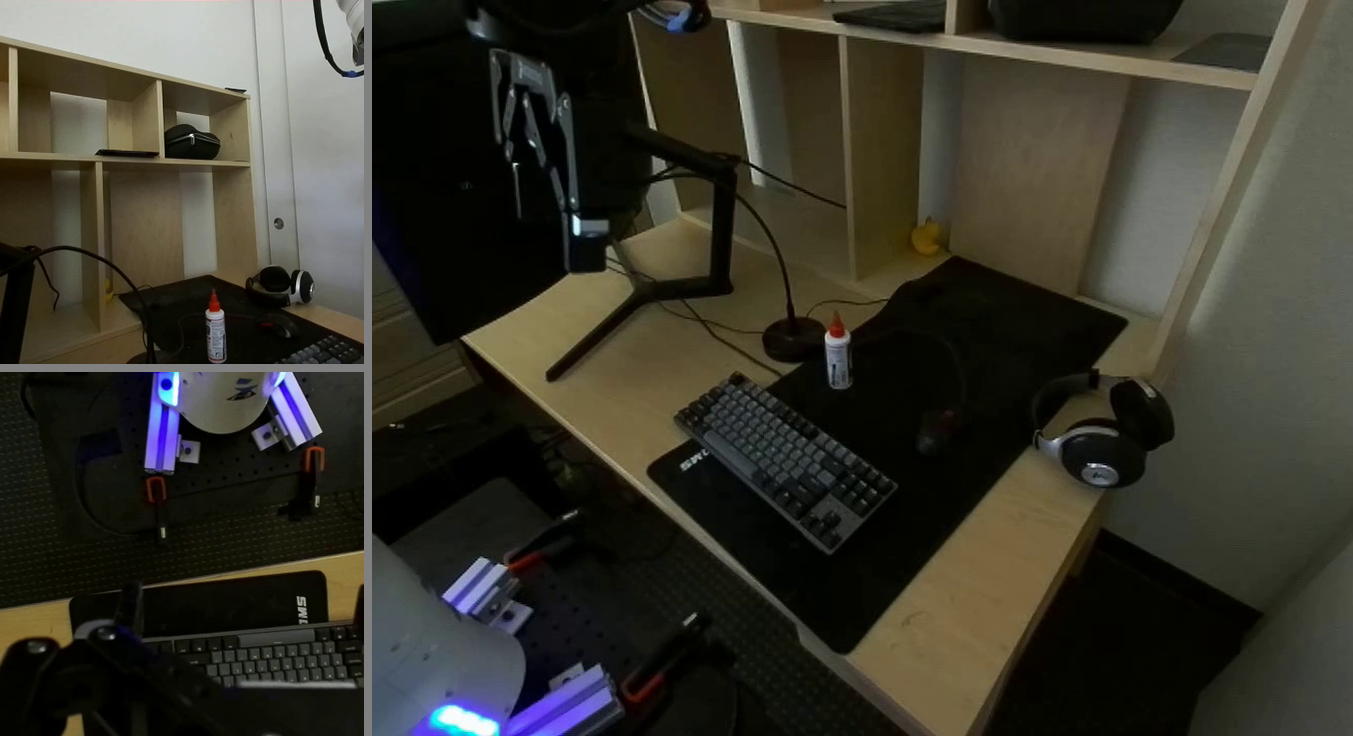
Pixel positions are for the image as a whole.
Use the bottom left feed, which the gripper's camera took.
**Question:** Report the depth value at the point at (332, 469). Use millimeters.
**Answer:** 632 millimeters, roughly.

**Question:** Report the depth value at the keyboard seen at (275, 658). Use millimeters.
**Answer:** 604 millimeters, roughly.

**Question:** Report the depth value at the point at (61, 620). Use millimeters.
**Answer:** 622 millimeters, roughly.

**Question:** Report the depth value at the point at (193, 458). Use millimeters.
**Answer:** 624 millimeters, roughly.

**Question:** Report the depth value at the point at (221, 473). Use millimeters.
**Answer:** 628 millimeters, roughly.

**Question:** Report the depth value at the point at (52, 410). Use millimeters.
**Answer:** 630 millimeters, roughly.

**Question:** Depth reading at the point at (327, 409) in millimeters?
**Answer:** Looks like 628 millimeters.

